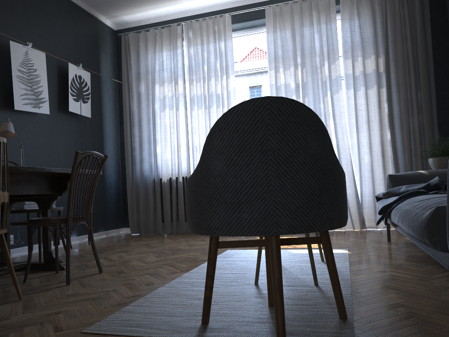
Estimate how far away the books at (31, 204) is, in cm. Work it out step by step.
Edge pixels: (13, 204), (55, 204)
Real span: about 38.0 cm
Span in the image = 55 - 13 = 42 px
Focal length: about 390 px
Depth = focal length * real span / span in the image = 390 * 38.0 / 42 = 352.9 cm
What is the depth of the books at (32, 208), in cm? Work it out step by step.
Edge pixels: (12, 208), (57, 207)
Real span: about 40.8 cm
Span in the image = sqrt((57 - 12)^2 + (208 - 207)^2) = 45 px
Depth = focal length * real span / span in the image = 390 * 40.8 / 45 = 353.6 cm
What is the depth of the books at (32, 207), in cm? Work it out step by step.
Edge pixels: (12, 207), (57, 207)
Real span: about 39.9 cm
Span in the image = 57 - 12 = 45 px
Depth = focal length * real span / span in the image = 390 * 39.9 / 45 = 345.8 cm
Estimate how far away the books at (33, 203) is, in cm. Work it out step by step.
Edge pixels: (13, 204), (55, 203)
Real span: about 37.8 cm
Span in the image = sqrt((55 - 13)^2 + (204 - 203)^2) = 42 px
Depth = focal length * real span / span in the image = 390 * 37.8 / 42 = 351.0 cm
